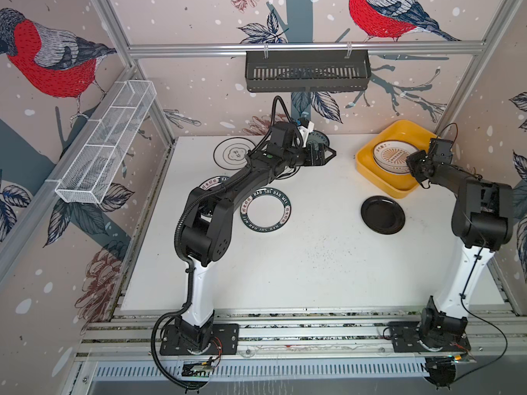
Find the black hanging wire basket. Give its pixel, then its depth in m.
(287, 71), 1.078 m
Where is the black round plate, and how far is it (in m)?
(380, 213), 0.968 m
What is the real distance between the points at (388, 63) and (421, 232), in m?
0.605
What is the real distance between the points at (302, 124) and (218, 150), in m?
0.477
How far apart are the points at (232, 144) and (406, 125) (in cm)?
73.6
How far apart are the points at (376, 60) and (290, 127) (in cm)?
48.0
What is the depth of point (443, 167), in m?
0.768
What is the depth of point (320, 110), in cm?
118.0
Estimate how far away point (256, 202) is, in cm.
101.4
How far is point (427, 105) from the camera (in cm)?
115.4
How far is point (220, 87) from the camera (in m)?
1.079
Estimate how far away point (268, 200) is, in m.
1.023
